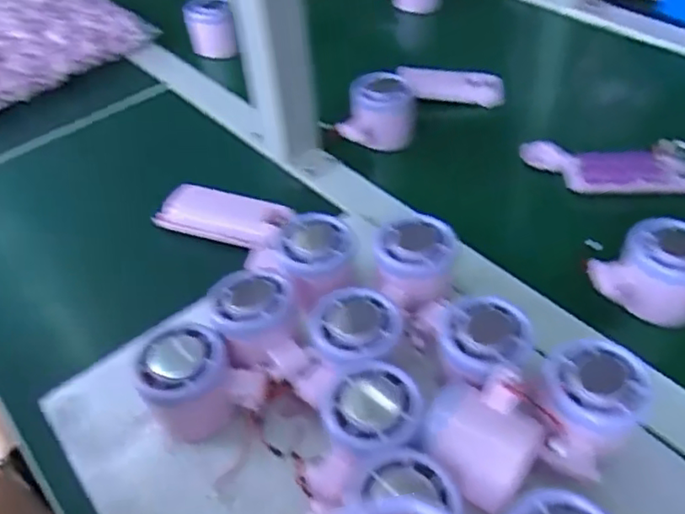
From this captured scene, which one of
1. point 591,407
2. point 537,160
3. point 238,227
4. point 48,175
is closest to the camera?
point 591,407

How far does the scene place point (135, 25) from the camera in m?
0.78

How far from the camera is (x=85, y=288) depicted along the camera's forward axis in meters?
1.00

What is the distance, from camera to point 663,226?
1.452 feet

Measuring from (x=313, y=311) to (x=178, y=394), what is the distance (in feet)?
0.31

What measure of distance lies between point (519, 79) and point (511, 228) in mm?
235

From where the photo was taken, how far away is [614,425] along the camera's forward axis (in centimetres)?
33.1

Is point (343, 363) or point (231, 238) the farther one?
point (231, 238)

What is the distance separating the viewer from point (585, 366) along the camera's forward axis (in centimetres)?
35.2

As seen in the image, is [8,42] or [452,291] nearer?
[452,291]

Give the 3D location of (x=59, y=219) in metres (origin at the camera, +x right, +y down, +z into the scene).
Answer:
(-0.416, -0.055, 0.935)

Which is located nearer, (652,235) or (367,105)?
(652,235)

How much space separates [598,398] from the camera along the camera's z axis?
1.114 ft

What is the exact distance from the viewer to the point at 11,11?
731 millimetres

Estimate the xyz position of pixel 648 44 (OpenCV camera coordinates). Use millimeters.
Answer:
(361, -251, 740)

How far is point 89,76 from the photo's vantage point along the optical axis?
0.76 metres

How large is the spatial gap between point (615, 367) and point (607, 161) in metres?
0.28

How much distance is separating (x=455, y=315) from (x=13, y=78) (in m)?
0.60

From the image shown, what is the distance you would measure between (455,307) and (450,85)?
1.161 ft

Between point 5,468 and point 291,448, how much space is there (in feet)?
0.86

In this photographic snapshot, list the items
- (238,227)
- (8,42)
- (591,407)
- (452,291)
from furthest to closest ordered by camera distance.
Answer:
(8,42) → (238,227) → (452,291) → (591,407)

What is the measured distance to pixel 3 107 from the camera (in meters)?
0.73

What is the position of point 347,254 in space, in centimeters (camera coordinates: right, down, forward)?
(0.4, -0.1, 43.3)
